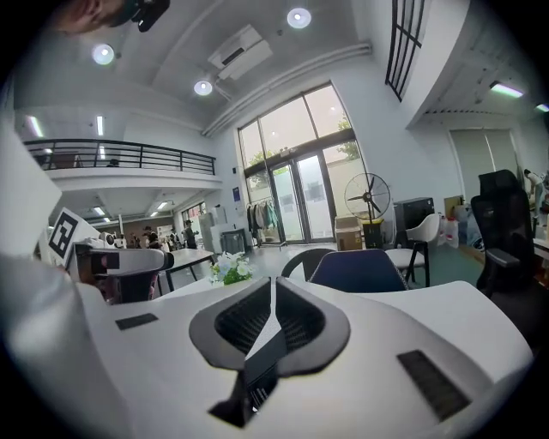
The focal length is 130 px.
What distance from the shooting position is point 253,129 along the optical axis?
4004mm

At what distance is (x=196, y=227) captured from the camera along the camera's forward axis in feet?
16.973

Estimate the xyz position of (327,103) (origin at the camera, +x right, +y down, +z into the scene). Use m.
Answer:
(1.427, -3.037, 2.747)

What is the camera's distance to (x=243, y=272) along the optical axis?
1.289 feet

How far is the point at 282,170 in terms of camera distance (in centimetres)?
365.6

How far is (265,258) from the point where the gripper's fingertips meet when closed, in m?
3.154

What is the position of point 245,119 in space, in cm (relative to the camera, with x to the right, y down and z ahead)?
(-103.2, -336.8, 393.9)

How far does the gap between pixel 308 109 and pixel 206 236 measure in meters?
5.451

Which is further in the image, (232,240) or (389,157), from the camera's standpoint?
(232,240)

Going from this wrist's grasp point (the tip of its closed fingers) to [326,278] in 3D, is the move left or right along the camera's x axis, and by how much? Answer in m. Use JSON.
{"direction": "right", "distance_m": 0.233}

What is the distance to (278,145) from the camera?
3.619 m

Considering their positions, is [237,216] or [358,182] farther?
[237,216]

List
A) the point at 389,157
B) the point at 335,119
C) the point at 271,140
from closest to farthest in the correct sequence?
the point at 389,157 → the point at 335,119 → the point at 271,140

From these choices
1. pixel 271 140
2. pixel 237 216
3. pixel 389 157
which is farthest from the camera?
pixel 237 216

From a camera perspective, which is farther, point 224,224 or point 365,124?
point 224,224

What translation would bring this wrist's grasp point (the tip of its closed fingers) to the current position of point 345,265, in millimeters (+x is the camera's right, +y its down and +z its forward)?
(311, 167, 393)

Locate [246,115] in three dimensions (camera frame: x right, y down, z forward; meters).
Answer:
(-0.966, -3.397, 3.749)

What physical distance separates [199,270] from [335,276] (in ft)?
11.850

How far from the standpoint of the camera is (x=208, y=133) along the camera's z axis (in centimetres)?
430.1

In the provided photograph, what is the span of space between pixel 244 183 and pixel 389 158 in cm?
402.4

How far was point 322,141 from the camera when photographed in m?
2.971

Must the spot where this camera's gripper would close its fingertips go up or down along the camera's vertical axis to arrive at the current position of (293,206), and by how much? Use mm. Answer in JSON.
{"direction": "up", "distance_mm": 287}

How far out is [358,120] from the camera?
230.8 centimetres

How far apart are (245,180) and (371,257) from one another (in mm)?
4227

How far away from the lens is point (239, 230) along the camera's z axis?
4009 mm

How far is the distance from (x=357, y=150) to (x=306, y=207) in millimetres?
1948

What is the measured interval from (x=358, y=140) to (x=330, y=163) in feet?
2.834
